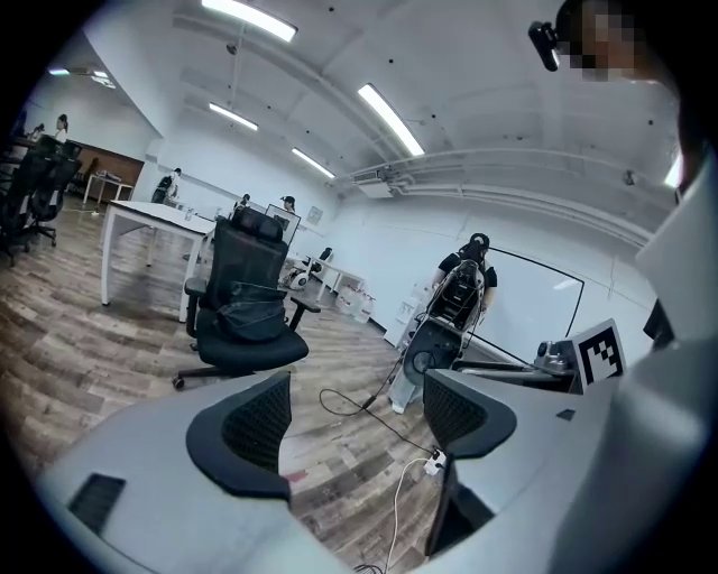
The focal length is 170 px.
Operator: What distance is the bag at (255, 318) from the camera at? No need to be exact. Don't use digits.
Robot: sixty-nine centimetres
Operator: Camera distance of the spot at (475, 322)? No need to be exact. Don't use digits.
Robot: one hundred six centimetres
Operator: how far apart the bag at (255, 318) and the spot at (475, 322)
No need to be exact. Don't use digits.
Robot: one hundred thirty-five centimetres
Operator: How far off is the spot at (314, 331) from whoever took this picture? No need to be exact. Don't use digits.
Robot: two hundred ten centimetres
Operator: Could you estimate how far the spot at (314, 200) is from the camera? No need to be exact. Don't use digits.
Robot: five hundred twenty-five centimetres
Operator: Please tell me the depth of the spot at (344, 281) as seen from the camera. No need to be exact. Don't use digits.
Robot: four hundred forty-six centimetres
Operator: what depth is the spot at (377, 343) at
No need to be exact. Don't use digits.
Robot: two hundred fifty-seven centimetres
